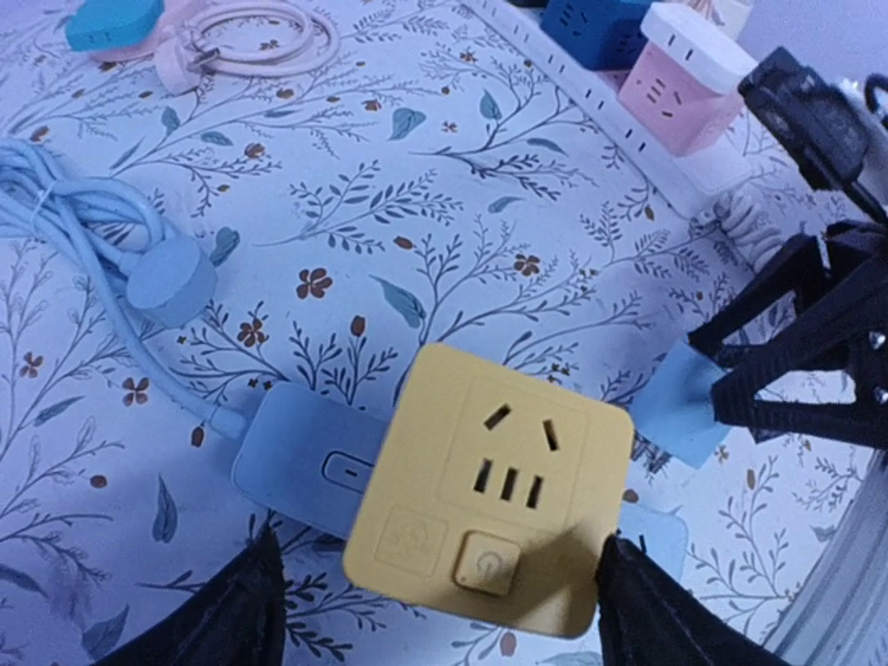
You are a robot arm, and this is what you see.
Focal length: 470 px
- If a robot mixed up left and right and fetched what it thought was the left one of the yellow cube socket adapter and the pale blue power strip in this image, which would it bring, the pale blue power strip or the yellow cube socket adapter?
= the yellow cube socket adapter
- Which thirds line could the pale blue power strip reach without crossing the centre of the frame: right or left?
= left
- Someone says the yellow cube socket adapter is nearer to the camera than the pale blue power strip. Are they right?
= yes
